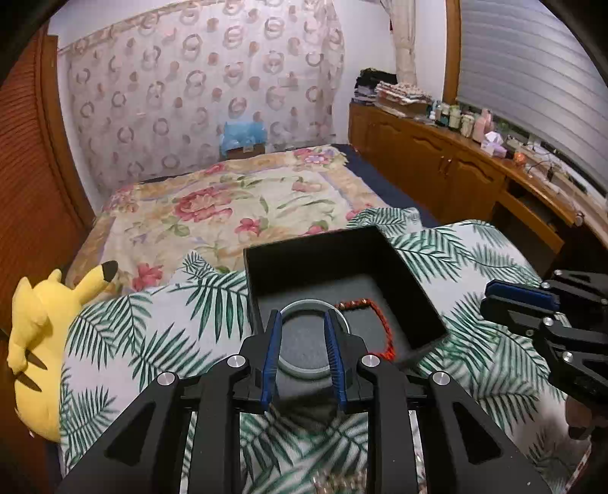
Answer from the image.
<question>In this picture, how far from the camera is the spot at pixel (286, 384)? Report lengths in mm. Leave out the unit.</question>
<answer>166</answer>
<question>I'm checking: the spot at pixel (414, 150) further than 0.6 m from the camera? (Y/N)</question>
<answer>Y</answer>
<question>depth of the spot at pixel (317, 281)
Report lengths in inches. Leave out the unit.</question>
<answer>9.2</answer>
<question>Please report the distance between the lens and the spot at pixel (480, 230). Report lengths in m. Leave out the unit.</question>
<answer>0.312</answer>
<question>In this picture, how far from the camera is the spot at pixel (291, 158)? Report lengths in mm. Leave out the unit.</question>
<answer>1202</answer>
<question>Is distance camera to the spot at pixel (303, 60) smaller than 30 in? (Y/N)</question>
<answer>N</answer>
